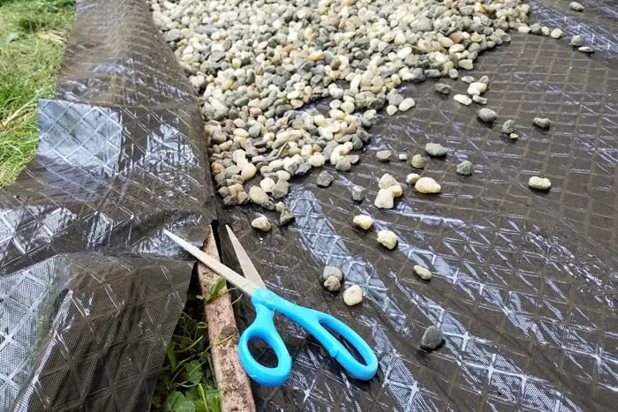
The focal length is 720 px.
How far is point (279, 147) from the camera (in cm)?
76.9
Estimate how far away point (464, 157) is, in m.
0.707
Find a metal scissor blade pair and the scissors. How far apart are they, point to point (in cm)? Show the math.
Metal scissor blade pair: at (217, 265), depth ≈ 58.8 cm
Scissors: at (288, 310), depth ≈ 54.8 cm
Difference in the image plane ≈ 6.7 cm
Depth difference = 58.8 - 54.8 = 4.0 cm
Total distance = √(difference in the image plane² + depth difference²) = √(6.7² + 4.0²) = 7.8 cm
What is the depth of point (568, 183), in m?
0.663
